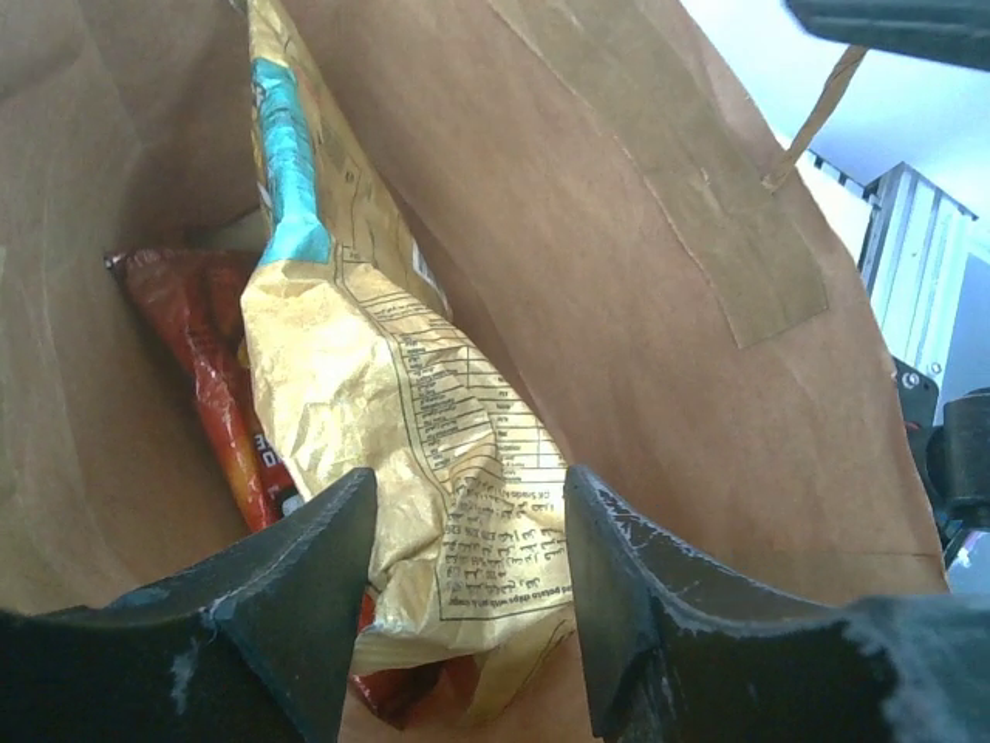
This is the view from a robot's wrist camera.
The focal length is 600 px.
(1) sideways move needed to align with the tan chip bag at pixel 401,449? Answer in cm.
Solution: 1.7 centimeters to the left.
